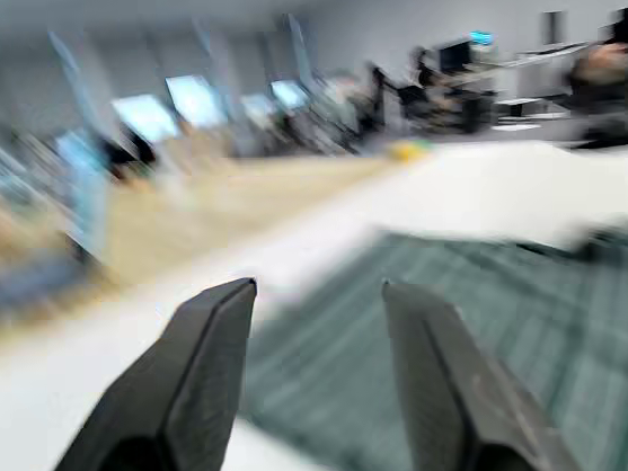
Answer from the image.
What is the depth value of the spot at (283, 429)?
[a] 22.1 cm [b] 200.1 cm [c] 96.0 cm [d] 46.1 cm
[a] 22.1 cm
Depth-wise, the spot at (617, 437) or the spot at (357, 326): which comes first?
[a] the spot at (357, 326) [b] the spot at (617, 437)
[b] the spot at (617, 437)
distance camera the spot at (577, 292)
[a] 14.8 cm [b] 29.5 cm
[b] 29.5 cm
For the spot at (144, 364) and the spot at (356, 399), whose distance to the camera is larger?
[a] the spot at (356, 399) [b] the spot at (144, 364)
[a] the spot at (356, 399)
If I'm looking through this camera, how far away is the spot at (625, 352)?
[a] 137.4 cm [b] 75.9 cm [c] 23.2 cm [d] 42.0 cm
[c] 23.2 cm
